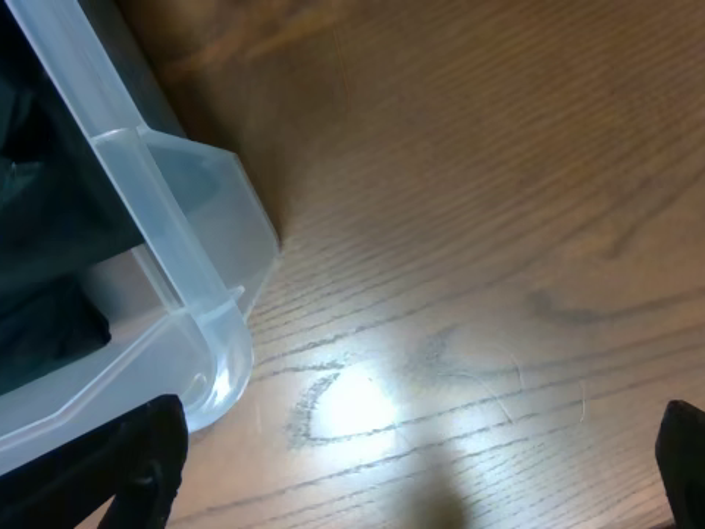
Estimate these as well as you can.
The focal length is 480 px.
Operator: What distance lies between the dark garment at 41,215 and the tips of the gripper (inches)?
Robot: I'd put it at 7.7 inches.
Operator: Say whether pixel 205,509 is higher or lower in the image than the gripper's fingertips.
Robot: In the image, pixel 205,509 appears lower than the gripper's fingertips.
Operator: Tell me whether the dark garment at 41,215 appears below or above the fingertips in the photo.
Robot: In the photo, the dark garment at 41,215 is above the fingertips.
